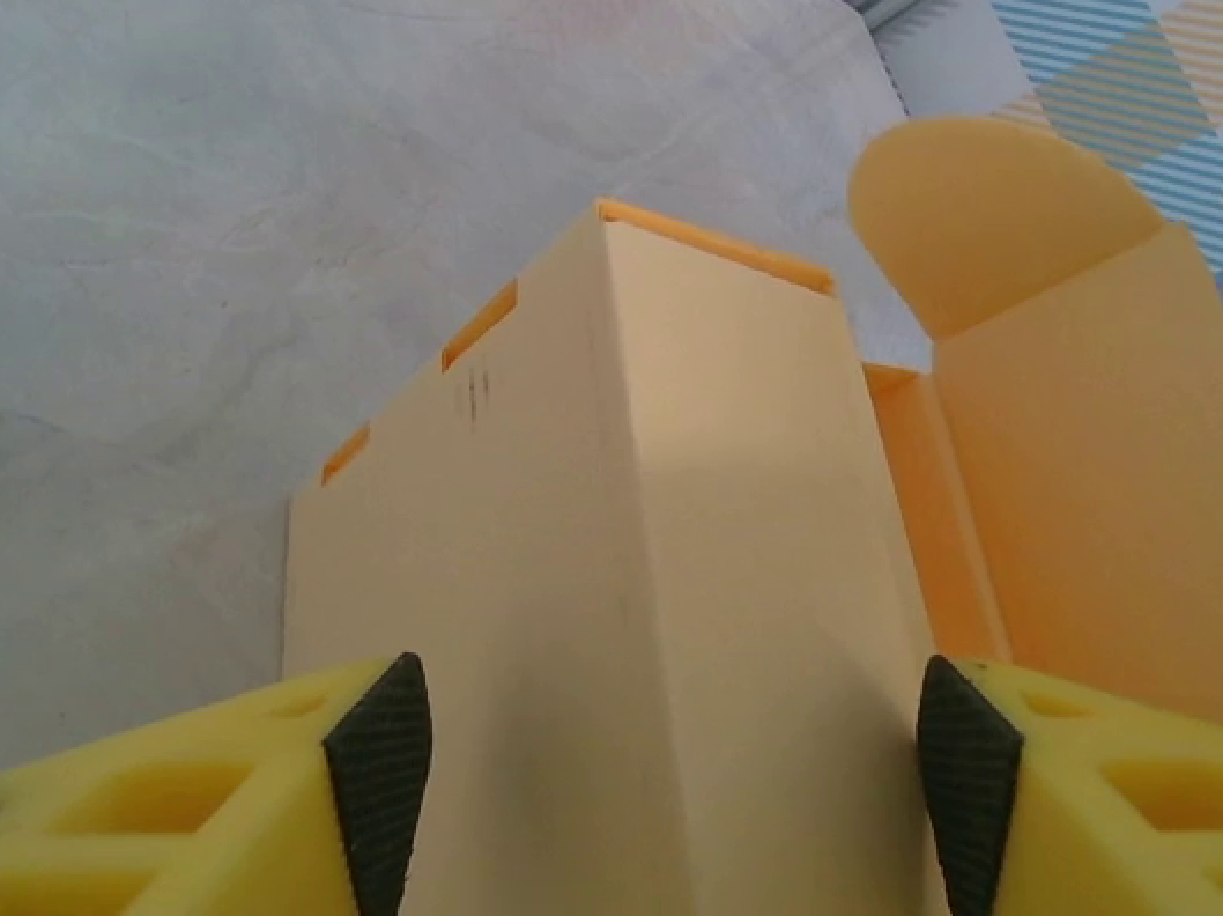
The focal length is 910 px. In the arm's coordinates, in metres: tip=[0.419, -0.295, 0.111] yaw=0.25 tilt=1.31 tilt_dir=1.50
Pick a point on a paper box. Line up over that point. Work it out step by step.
Paper box: at (634, 547)
Where the gripper would land: (674, 707)
Gap right in the picture ≈ -0.014 m
Gap up in the picture ≈ 0.010 m
Picture right, in the arm's axes = (cos(yaw), sin(yaw)) = (cos(0.25), sin(0.25)) = (0.969, 0.247)
Picture up, in the arm's axes = (-sin(yaw), cos(yaw)) = (-0.247, 0.969)
Move = gap right × picture right + gap up × picture up = -0.014 × (0.969, 0.247) + 0.010 × (-0.247, 0.969) = (-0.016, 0.006) m
Goal = tip + move = (0.419, -0.295) + (-0.016, 0.006) = (0.403, -0.289) m
Distance to move = √((-0.016)² + 0.006²) = 0.017 m
Lined up already (within 0.02 m)? 0.017 < 0.02, so yes
